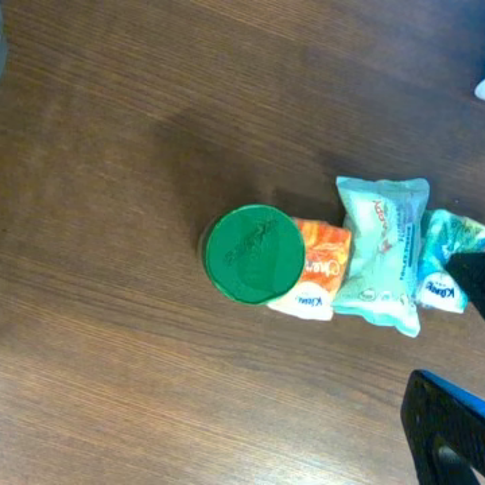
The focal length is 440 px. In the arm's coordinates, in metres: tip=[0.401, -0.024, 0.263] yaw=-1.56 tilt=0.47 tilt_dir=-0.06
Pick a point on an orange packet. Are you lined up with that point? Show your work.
Orange packet: at (305, 303)
Going straight down, the gripper lands at: (177, 288)
Gap right in the picture ≈ 0.099 m
Gap up in the picture ≈ -0.009 m
Picture right, in the arm's axes = (cos(yaw), sin(yaw)) = (cos(-1.56), sin(-1.56)) = (0.011, -1.000)
Picture up, in the arm's axes = (-sin(yaw), cos(yaw)) = (1.000, 0.011)
Move = gap right × picture right + gap up × picture up = 0.099 × (0.011, -1.000) + (-0.009) × (1.000, 0.011) = (-0.008, -0.099) m
Goal = tip + move = (0.401, -0.024) + (-0.008, -0.099) = (0.393, -0.123) m
Distance to move = √((-0.008)² + (-0.099)²) = 0.099 m
Lined up (within 0.02 m)? 0.099 ≥ 0.02, so no
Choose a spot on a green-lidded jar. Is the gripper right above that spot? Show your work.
Green-lidded jar: at (251, 243)
Going straight down, the gripper lands at: (177, 288)
Gap right in the picture ≈ 0.047 m
Gap up in the picture ≈ 0.036 m
Picture right, in the arm's axes = (cos(yaw), sin(yaw)) = (cos(-1.56), sin(-1.56)) = (0.011, -1.000)
Picture up, in the arm's axes = (-sin(yaw), cos(yaw)) = (1.000, 0.011)
Move = gap right × picture right + gap up × picture up = 0.047 × (0.011, -1.000) + 0.036 × (1.000, 0.011) = (0.037, -0.047) m
Goal = tip + move = (0.401, -0.024) + (0.037, -0.047) = (0.438, -0.071) m
Distance to move = √(0.037² + (-0.047)²) = 0.060 m
Lined up (within 0.02 m)? 0.060 ≥ 0.02, so no
